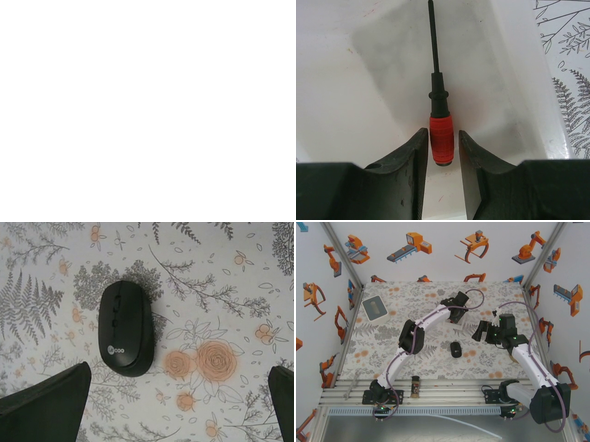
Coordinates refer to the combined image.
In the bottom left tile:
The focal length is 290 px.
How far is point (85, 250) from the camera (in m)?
0.320
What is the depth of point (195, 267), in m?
0.264
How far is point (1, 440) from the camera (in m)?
0.079
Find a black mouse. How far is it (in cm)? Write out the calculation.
Position in the image: (126, 328)
Endpoints: (126, 280), (126, 376)
Size in pixels = 376 - 280 = 96 px
True size ~ 9.5 cm
Distance from the camera = focal length * true size / size in pixels = 290 * 9.5 / 96 = 28.7 cm
